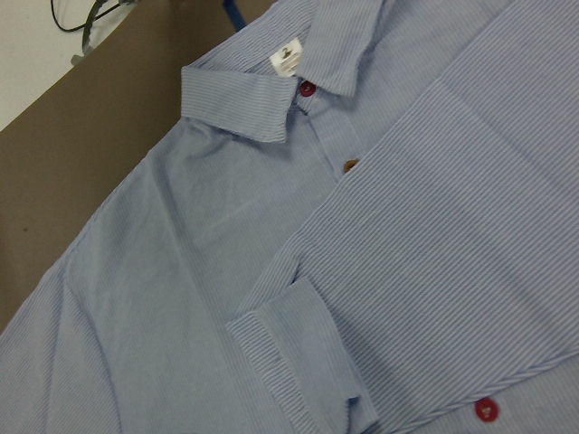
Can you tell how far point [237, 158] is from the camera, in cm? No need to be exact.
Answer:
The camera is 33 cm from point [237, 158].
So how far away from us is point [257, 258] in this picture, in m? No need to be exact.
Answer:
Somewhere near 0.31 m.
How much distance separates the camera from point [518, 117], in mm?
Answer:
Somewhere near 256 mm.
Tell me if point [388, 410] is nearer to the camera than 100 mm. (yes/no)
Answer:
No.
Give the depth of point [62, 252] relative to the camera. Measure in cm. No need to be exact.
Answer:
It's 38 cm away.
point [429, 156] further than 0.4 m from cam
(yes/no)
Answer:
No.
